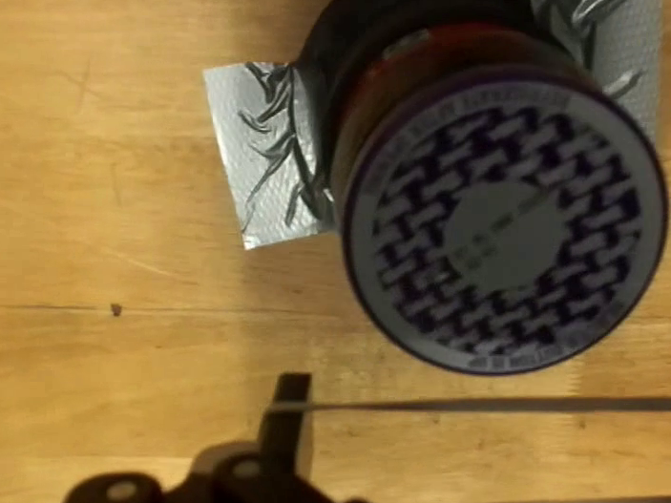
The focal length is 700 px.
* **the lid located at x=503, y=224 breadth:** 6.4 centimetres
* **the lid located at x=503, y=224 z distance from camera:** 13.8 centimetres
